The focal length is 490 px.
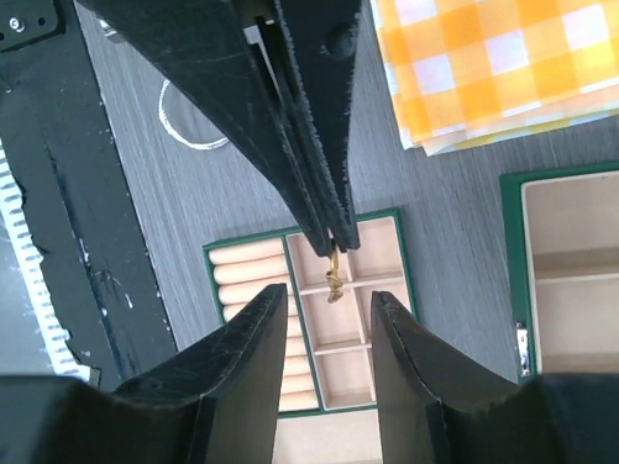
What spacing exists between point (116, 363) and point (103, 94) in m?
0.234

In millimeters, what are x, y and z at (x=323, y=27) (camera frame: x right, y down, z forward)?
(3, -42, 100)

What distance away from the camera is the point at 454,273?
0.365 meters

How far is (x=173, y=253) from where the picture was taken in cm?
41.4

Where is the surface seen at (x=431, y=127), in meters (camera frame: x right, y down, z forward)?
(0.087, -0.074, 0.340)

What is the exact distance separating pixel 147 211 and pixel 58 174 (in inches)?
3.41

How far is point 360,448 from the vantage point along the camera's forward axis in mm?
396

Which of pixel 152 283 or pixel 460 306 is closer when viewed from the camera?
pixel 460 306

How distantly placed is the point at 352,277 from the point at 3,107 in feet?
1.089

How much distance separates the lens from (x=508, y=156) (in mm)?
345

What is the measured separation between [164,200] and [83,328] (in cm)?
14.4

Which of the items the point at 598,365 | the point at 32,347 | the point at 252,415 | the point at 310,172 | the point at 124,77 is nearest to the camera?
the point at 252,415

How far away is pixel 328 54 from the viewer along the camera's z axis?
0.347 ft

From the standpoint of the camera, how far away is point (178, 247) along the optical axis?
41.2 cm

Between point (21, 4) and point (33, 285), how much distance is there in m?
0.238

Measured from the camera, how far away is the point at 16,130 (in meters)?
0.427

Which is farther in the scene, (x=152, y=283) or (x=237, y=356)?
(x=152, y=283)

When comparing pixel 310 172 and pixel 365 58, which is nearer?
pixel 310 172

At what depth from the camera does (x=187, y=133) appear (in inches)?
15.61

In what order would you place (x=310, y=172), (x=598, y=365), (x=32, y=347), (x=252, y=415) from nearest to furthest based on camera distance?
(x=252, y=415)
(x=310, y=172)
(x=598, y=365)
(x=32, y=347)

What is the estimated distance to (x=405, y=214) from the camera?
14.43 inches

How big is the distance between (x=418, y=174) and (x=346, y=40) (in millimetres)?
266

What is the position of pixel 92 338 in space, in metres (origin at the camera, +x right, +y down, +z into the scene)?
(-0.195, 0.096, 0.441)
